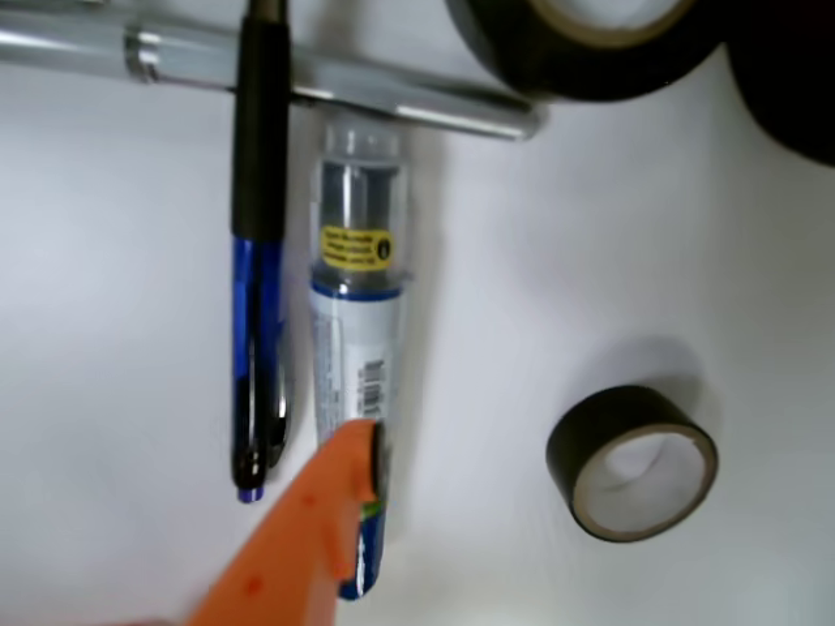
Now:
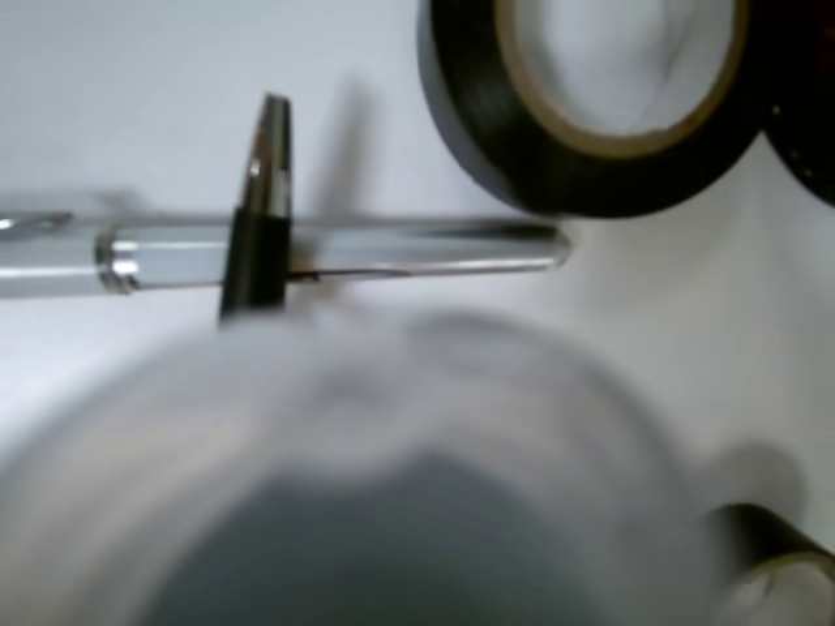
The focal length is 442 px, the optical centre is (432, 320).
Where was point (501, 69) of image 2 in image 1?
out of view
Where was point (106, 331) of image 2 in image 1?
[123, 121]
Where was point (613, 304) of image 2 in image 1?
[567, 189]
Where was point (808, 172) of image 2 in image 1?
[762, 100]
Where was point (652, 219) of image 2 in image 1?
[617, 116]
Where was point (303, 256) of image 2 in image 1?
[302, 79]
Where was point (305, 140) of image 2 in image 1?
out of view
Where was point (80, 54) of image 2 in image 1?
out of view
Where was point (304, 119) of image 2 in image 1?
out of view
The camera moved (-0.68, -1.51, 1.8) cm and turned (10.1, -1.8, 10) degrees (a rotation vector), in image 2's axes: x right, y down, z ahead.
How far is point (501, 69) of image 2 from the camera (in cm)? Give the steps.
Match in image 1: out of view, so can't triangulate
Estimated depth ≈ 6.9 cm
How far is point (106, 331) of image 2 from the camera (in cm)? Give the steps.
Match in image 1: (123, 121)
Lens distortion: small
Without the rotation = (123, 121) rotated by (-10.1, 1.8, -10) degrees = (137, 262)
Shift in y = 262 - 331 = -69 px
Pixels from centre = 262 - 320 = -58 px
Depth = (focal length × move down - pixels from centre × move ahead) / shift = (442 × (-1.51) - (-58) × 1.8) / (-69) = (-667.42 - (-104.4)) / (-69) = -563.02 / (-69) = 8.2 cm
